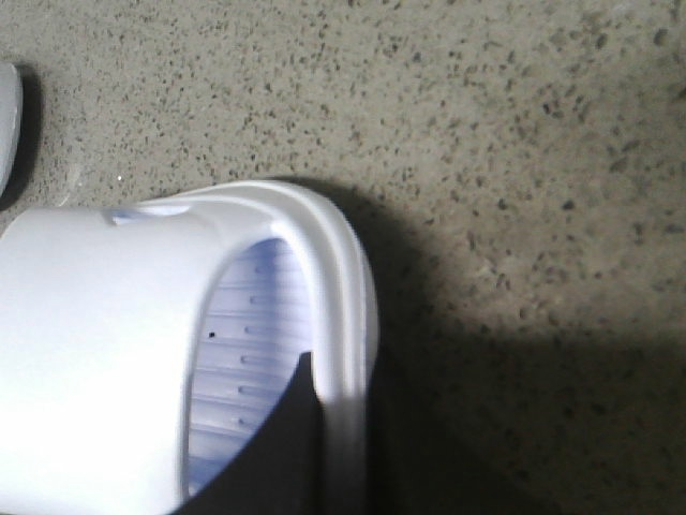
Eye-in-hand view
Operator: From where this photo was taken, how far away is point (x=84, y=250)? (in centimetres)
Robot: I'd estimate 13.7 centimeters.
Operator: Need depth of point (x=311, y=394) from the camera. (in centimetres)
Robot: Depth: 9.2 centimeters.
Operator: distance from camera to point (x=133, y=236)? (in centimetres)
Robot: It's 13.3 centimeters away.
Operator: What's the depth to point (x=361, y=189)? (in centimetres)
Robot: I'd estimate 14.5 centimeters.
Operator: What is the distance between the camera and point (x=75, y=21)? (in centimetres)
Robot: The depth is 26.1 centimeters.
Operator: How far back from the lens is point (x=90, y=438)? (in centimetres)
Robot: About 11.8 centimeters.
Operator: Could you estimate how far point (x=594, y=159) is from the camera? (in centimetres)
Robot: Depth: 11.0 centimeters.
